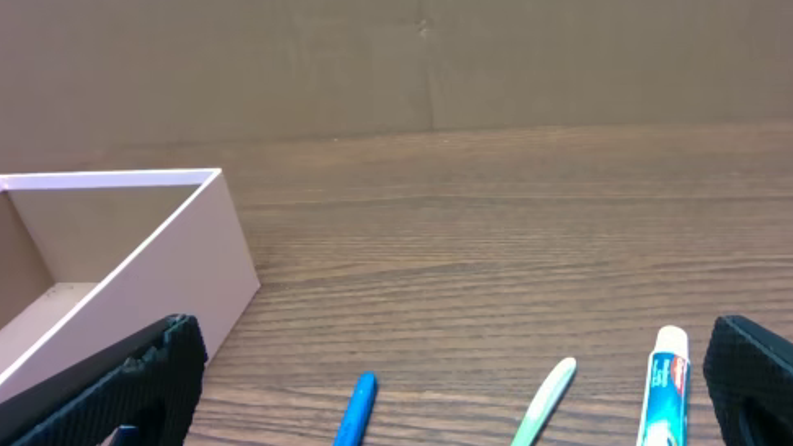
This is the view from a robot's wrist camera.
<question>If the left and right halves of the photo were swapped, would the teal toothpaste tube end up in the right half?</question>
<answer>no</answer>
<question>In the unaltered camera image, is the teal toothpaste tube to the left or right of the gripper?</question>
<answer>right</answer>
